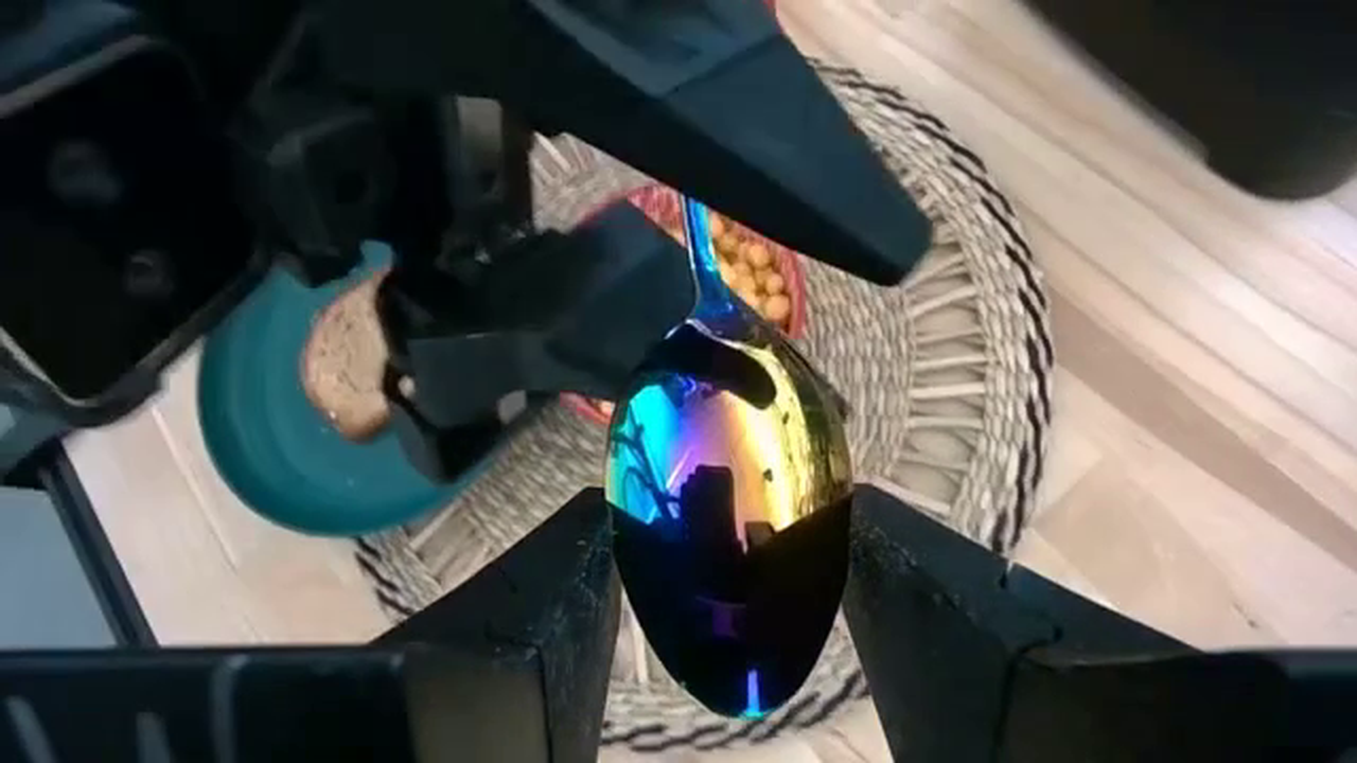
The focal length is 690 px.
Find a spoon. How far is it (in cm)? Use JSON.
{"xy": [728, 480], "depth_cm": 8.9}
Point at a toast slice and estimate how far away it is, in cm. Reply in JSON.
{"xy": [346, 346], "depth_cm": 36.9}
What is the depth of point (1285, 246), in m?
0.325
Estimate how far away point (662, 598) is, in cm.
9.3
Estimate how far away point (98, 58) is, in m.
0.094
